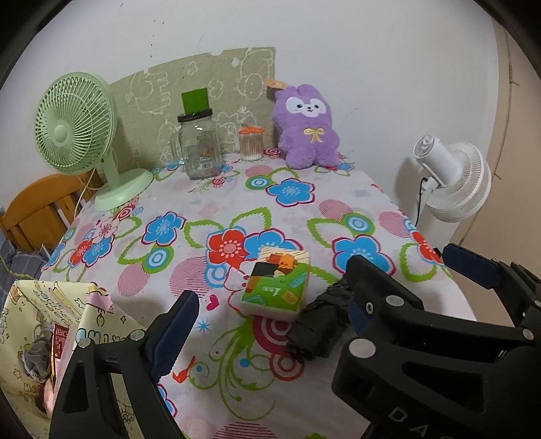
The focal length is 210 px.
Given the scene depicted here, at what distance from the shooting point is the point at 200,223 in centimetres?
28.9

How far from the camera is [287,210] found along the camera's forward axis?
0.996 ft

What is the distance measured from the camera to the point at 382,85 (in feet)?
1.355

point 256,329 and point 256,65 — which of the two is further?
point 256,65

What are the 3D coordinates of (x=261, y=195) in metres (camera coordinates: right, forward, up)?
(-0.018, 0.339, 0.068)

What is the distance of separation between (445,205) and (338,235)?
464 mm

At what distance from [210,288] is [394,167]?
27.15 inches

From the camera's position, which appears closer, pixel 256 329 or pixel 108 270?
pixel 256 329

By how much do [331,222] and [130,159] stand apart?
0.542m

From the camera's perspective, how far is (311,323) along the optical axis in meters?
0.152

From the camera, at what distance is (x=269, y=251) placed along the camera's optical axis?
21.5 centimetres

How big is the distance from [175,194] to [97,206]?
8.63 inches

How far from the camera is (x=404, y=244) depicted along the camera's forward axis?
241 mm

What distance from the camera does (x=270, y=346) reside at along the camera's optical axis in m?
0.162

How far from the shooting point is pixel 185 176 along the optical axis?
419mm

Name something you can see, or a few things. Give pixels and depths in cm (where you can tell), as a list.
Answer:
- green tissue pack [276, 283]: 18.3 cm
- wooden chair [37, 209]
- purple plush bunny [306, 128]: 37.4 cm
- glass jar [198, 145]
- green desk fan [81, 135]
- yellow fabric bag [44, 341]

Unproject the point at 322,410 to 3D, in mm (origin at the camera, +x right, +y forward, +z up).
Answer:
(38, 116, -136)

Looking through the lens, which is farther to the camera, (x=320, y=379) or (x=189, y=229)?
(x=189, y=229)
